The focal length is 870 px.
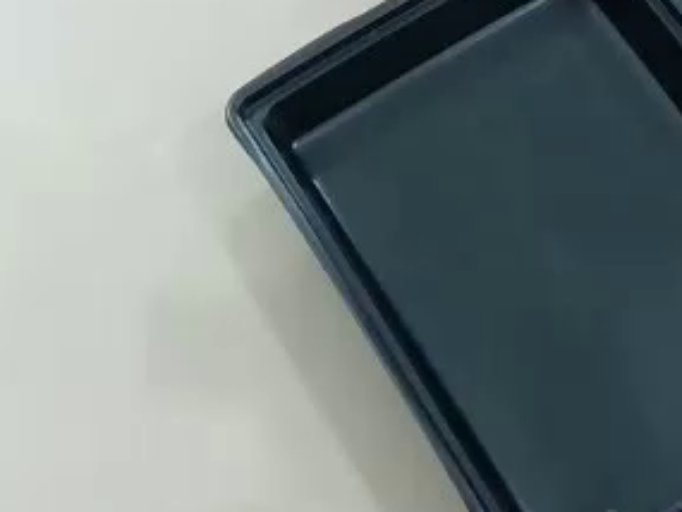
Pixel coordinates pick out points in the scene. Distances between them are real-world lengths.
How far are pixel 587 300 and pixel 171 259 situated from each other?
0.439 ft

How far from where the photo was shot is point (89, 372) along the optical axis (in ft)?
0.904

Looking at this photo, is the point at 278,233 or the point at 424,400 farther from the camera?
the point at 278,233

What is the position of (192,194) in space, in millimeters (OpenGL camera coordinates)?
(-49, 20, -283)

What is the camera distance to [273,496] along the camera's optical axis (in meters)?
0.259

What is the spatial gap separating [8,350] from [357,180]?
0.133 meters

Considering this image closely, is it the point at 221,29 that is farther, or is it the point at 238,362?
the point at 221,29

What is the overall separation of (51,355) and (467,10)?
0.584 ft

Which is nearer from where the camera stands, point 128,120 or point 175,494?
point 175,494

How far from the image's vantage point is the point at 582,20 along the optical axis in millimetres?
275

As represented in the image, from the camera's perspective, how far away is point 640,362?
0.822 feet

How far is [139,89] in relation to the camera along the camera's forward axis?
0.294 metres

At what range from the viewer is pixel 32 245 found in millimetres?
287

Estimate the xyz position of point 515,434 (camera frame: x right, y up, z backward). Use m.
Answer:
(0.052, -0.053, -0.251)

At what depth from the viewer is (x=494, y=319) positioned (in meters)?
0.260

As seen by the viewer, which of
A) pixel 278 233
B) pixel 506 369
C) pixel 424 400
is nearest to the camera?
pixel 424 400

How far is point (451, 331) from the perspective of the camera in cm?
26.1

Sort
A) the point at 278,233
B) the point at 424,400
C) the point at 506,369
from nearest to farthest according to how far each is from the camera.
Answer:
the point at 424,400
the point at 506,369
the point at 278,233

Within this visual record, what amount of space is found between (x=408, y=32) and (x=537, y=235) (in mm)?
75

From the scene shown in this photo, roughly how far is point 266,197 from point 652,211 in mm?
123

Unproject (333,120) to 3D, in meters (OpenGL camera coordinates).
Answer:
(-0.002, 0.044, -0.280)

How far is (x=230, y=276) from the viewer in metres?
0.275
